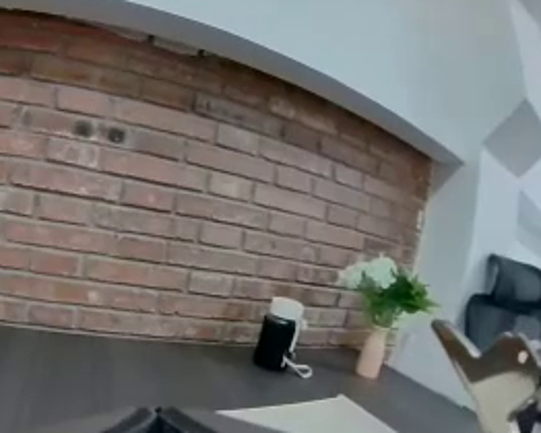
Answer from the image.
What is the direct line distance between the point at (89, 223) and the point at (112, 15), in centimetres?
43.0

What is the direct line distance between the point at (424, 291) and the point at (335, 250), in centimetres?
27.1

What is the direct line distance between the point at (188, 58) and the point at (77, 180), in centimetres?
37.9

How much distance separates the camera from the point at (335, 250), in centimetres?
93.6

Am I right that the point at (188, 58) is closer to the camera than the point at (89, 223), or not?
No.

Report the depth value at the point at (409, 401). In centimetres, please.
67.1

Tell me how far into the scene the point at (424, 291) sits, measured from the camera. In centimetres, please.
75.0

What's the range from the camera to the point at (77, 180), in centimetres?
54.6

